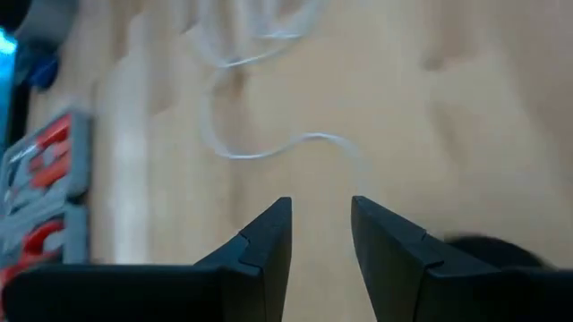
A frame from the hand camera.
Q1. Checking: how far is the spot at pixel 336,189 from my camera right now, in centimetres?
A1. About 23.8 cm from the camera.

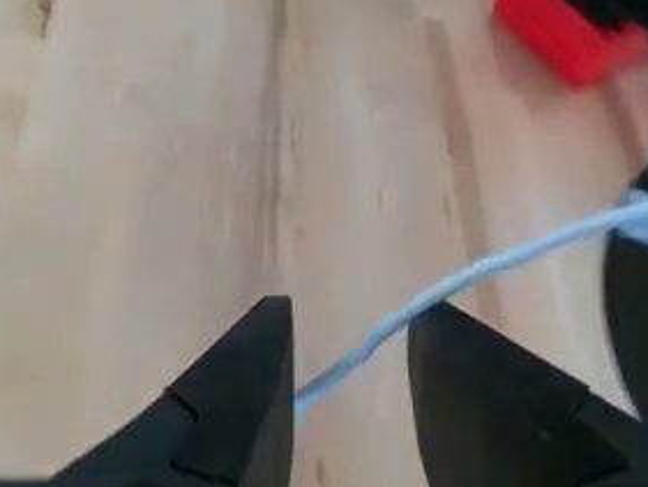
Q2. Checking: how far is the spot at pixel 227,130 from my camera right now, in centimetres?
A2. About 37.0 cm from the camera.

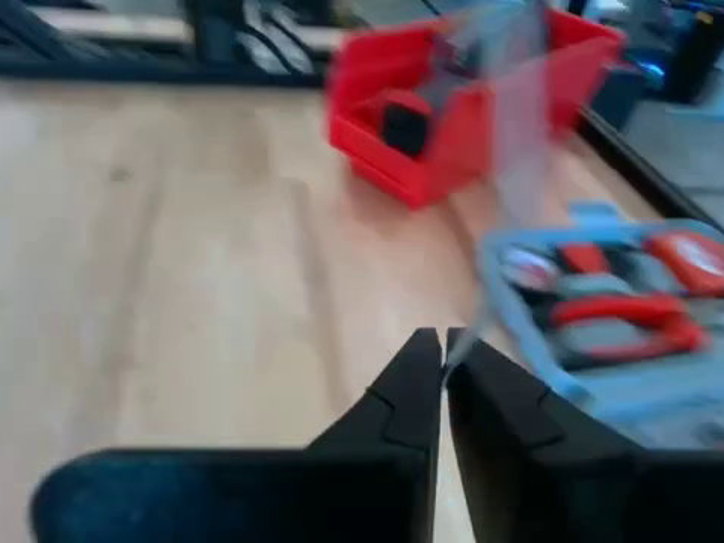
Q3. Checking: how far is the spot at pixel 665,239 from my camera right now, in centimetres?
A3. About 33.1 cm from the camera.

